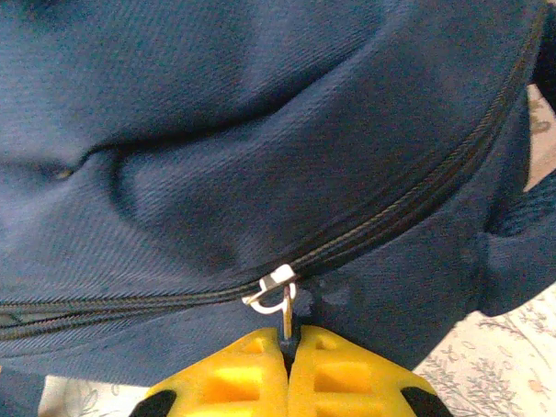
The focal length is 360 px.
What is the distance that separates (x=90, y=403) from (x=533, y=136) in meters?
0.425

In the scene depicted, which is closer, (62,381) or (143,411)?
(143,411)

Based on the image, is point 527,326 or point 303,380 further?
point 527,326

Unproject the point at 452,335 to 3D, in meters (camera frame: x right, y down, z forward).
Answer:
(0.139, 0.101, 0.281)

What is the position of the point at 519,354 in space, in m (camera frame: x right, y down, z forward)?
(0.195, 0.118, 0.283)

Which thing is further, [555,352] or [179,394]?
[555,352]

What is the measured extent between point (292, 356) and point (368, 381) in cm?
1.7

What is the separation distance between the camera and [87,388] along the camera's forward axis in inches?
8.15

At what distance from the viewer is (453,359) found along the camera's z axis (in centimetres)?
26.8

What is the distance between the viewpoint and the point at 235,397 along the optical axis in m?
0.072

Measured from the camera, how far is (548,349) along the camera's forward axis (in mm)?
292

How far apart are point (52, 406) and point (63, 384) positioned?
11 millimetres

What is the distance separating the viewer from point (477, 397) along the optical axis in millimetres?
253

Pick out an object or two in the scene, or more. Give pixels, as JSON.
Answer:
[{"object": "closed zip", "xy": [418, 204]}]

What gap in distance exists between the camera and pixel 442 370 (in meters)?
0.260

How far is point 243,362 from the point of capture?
0.073m

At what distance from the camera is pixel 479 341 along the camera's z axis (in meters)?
0.283

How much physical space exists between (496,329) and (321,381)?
0.961 feet
